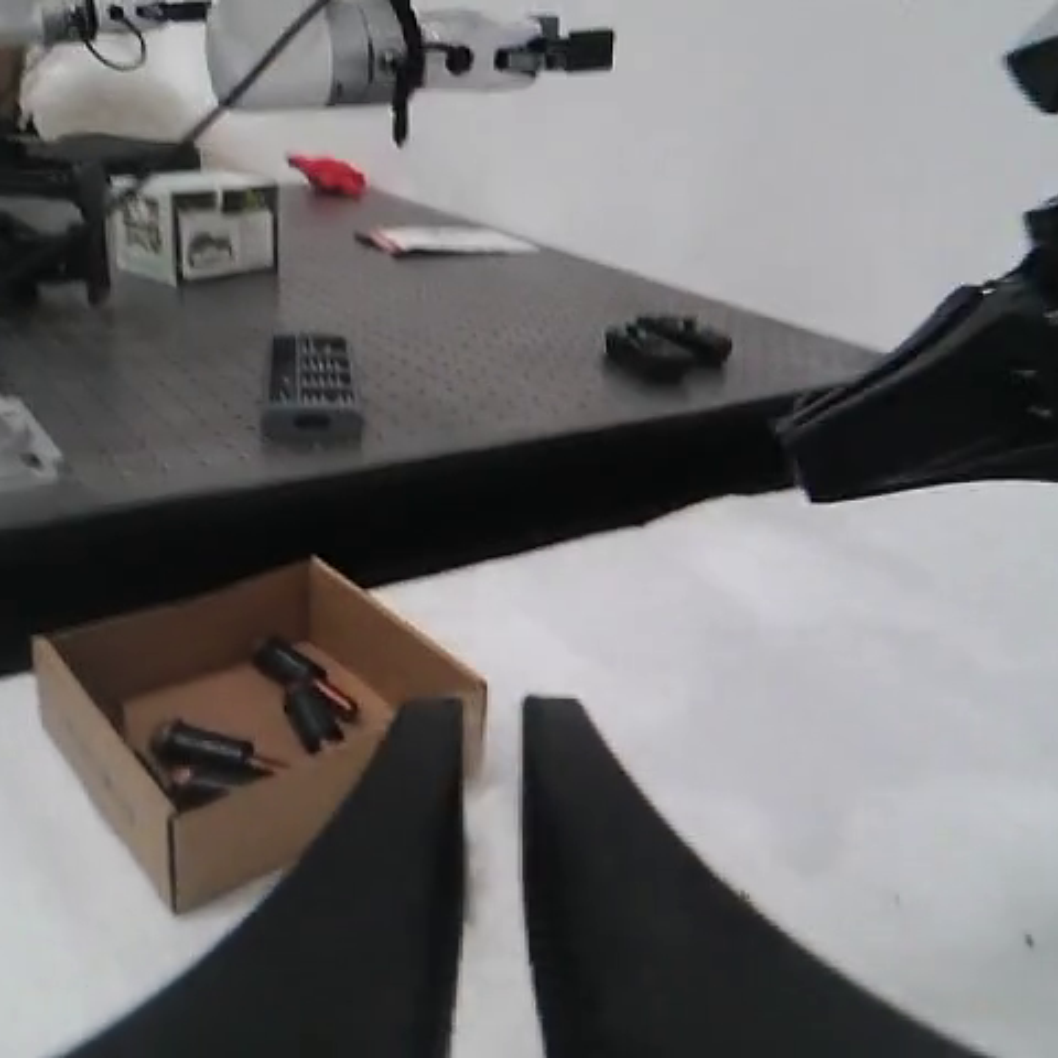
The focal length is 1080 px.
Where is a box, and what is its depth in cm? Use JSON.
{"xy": [245, 851], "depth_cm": 41.6}
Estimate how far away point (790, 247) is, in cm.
107.6
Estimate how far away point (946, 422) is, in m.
0.300
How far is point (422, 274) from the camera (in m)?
1.205
